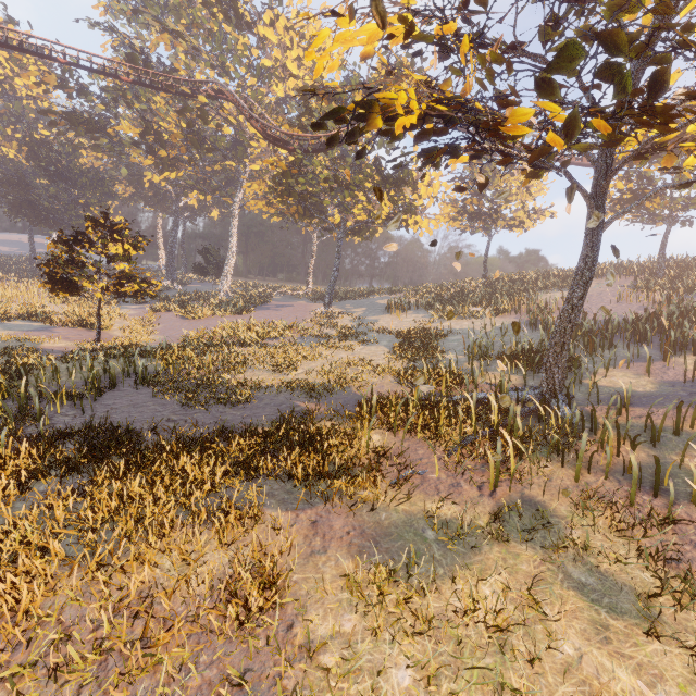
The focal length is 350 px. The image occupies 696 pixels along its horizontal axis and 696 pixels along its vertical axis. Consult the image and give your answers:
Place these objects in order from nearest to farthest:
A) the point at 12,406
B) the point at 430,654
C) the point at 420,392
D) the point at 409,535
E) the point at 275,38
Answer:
the point at 430,654
the point at 409,535
the point at 420,392
the point at 12,406
the point at 275,38

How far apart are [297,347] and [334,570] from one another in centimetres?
1419

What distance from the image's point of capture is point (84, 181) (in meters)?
46.5

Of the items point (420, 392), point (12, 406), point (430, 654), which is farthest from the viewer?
point (12, 406)

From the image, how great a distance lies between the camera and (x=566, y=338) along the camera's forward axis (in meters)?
8.97

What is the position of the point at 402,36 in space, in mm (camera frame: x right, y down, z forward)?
(887, -5033, 5621)

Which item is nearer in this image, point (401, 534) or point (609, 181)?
point (401, 534)

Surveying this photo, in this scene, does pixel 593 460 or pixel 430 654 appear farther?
pixel 593 460

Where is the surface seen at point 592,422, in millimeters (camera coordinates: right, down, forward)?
(6013, 1835, 8570)

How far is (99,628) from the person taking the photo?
4453 mm

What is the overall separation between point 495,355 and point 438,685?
44.1ft

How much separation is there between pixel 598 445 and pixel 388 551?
5.44 m

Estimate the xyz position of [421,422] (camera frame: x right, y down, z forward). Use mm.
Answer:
(1950, 1978, 9242)

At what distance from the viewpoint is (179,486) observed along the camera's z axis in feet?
21.8

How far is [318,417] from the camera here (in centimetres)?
1035

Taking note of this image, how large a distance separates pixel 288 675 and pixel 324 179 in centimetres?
2715

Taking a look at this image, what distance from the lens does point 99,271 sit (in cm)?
2011

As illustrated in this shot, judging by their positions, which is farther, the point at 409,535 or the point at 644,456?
the point at 644,456

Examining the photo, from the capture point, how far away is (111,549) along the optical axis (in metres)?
5.35

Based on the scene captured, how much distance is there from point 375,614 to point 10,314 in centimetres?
3255

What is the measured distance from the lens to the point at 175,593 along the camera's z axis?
16.0 feet

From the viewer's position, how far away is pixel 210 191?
48.4 metres

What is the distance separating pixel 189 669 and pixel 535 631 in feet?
13.4
